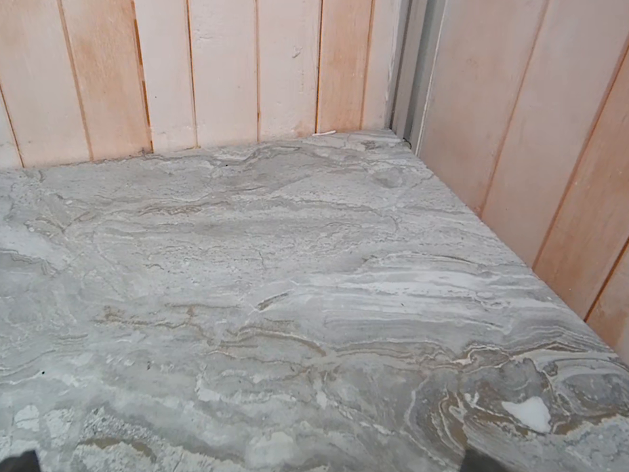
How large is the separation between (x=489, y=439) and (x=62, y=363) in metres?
0.234

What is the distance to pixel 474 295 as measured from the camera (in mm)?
328

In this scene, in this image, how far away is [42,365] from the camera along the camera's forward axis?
0.247 m

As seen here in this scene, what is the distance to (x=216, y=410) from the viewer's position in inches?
9.45

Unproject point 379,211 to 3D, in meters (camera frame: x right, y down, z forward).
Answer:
(0.051, -0.020, 0.400)

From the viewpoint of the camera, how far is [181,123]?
1.556ft

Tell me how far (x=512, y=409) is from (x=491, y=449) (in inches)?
1.15

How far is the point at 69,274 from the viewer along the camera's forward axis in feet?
1.007

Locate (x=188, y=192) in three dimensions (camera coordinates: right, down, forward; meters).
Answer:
(-0.118, -0.037, 0.401)

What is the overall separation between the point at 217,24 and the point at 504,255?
325 millimetres

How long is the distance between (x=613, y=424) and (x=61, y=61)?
496mm

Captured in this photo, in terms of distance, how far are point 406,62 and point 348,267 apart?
26.6cm

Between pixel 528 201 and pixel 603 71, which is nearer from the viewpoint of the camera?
pixel 603 71

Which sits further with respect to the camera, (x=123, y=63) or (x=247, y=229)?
(x=123, y=63)

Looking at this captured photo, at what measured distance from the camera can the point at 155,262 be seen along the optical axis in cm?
32.6

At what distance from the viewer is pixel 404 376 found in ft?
0.886

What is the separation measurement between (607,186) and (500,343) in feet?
0.451

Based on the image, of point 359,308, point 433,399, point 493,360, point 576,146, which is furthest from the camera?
point 576,146

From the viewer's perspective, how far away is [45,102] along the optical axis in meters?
0.424

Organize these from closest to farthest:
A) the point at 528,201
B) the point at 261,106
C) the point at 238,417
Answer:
the point at 238,417 → the point at 528,201 → the point at 261,106

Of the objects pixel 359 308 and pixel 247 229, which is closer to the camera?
pixel 359 308

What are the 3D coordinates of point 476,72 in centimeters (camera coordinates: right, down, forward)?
(15.0, -14.6, 45.7)

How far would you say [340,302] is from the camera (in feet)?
1.026
